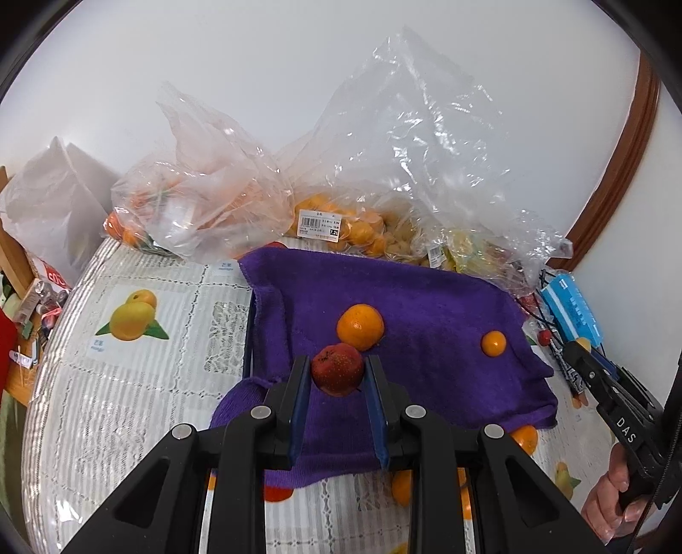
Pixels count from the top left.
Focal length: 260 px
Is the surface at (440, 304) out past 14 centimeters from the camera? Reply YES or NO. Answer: YES
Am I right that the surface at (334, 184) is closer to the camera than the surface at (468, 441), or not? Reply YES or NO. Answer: NO
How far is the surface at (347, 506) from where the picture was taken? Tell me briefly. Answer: Roughly 15 centimeters from the viewpoint.
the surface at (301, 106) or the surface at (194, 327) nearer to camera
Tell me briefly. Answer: the surface at (194, 327)
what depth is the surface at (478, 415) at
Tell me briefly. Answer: 22 centimeters, roughly.
